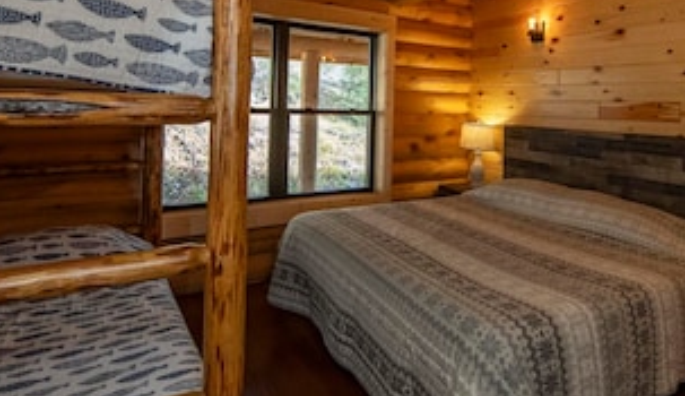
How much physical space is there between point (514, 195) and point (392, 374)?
1.74 meters

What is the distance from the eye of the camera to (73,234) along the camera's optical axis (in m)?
2.67

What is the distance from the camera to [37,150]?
10.4ft

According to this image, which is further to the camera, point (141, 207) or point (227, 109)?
point (141, 207)

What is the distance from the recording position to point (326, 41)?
13.4 feet

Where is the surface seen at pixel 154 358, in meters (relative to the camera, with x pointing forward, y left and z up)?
(1.57, 0.53, -0.47)

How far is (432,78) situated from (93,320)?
341 cm

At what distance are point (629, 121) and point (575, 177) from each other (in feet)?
1.80

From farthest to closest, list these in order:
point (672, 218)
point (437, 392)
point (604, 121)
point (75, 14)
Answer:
1. point (604, 121)
2. point (672, 218)
3. point (437, 392)
4. point (75, 14)

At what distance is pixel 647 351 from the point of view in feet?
5.90

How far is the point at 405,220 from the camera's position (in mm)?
2920

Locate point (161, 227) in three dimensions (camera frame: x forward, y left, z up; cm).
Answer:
(333, 111, -17)

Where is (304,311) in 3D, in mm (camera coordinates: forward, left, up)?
(3141, 200, -689)

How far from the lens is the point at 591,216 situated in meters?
2.63

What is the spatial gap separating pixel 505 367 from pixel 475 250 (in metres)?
0.93

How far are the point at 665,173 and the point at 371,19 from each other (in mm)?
2514

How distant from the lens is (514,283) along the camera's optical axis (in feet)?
6.25

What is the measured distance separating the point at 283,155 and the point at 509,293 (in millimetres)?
2535

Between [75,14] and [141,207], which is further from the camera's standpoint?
[141,207]

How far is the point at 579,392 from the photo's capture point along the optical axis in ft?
5.34

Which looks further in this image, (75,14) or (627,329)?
(627,329)

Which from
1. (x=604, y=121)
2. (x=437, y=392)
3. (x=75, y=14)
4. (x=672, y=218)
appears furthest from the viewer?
(x=604, y=121)

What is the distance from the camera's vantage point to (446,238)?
8.39 ft
